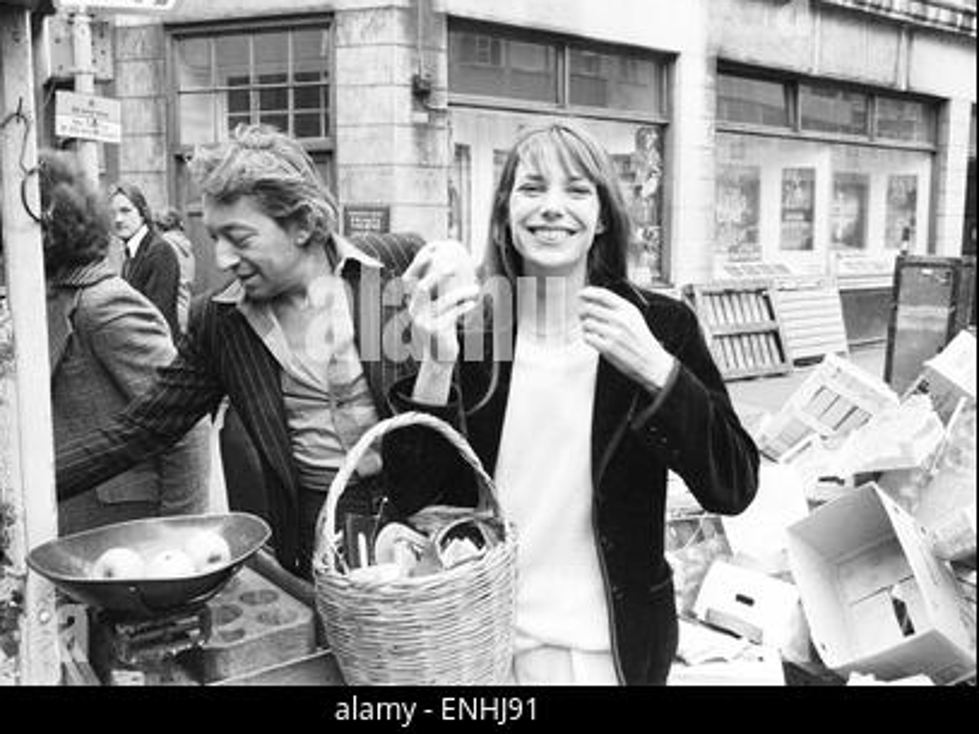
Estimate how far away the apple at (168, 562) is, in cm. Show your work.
Edge pixels: (146, 568), (196, 565)
Actual size ≈ 9.0 cm
Size in pixels = √((196 - 146)² + (568 - 565)²) = 50 px
Focal length ≈ 930 px
Distance = focal length · actual size / size in pixels = 930 · 9.0 / 50 = 167.4 cm
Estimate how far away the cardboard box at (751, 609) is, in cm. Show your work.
Edge pixels: (697, 592), (795, 630)
Actual size ≈ 34.4 cm
Size in pixels = √((795 - 697)² + (630 - 592)²) = 105 px
Distance = focal length · actual size / size in pixels = 930 · 34.4 / 105 = 304.7 cm
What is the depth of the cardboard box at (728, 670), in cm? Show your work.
Edge pixels: (672, 669), (783, 667)
Actual size ≈ 28.9 cm
Size in pixels = √((783 - 672)² + (669 - 667)²) = 111 px
Distance = focal length · actual size / size in pixels = 930 · 28.9 / 111 = 242.1 cm
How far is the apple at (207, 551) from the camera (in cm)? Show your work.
Edge pixels: (185, 550), (230, 550)
Actual size ≈ 8.5 cm
Size in pixels = 230 - 185 = 45 px
Distance = focal length · actual size / size in pixels = 930 · 8.5 / 45 = 175.7 cm
